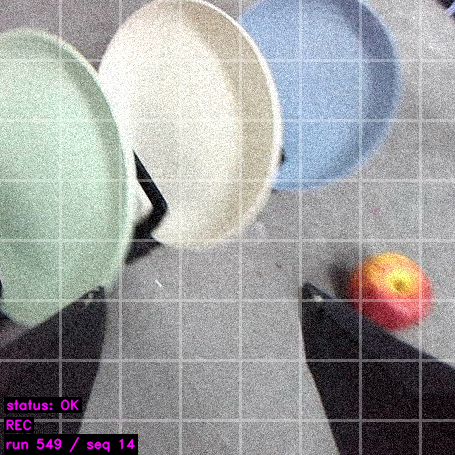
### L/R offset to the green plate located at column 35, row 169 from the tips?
Left 125 mm.

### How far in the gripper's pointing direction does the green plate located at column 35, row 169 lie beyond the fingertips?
About 232 mm.

